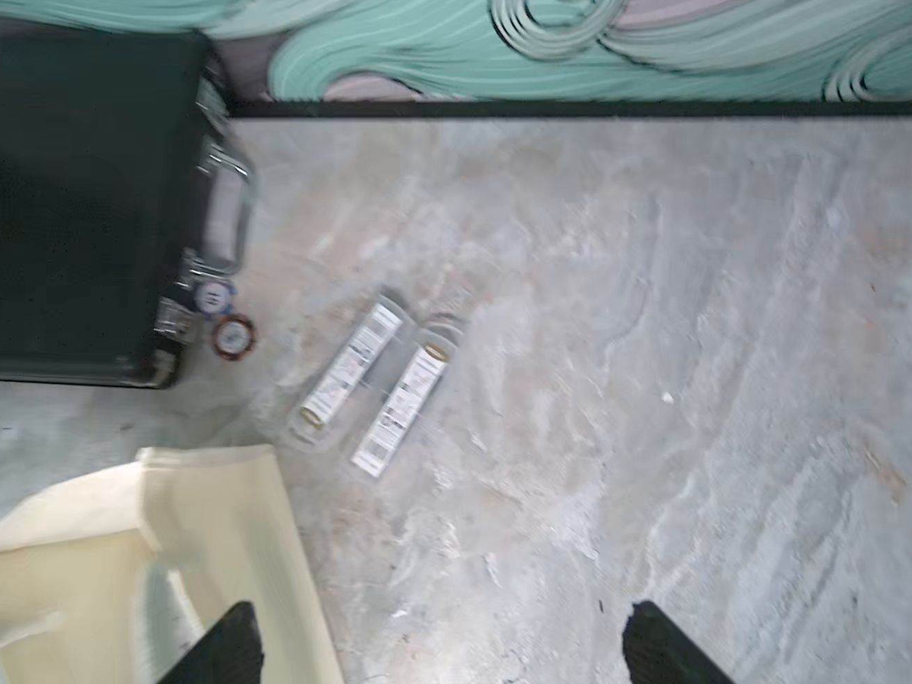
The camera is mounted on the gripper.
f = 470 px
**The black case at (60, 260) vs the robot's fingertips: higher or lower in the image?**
Higher.

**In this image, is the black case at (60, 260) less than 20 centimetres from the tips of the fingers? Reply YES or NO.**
NO.

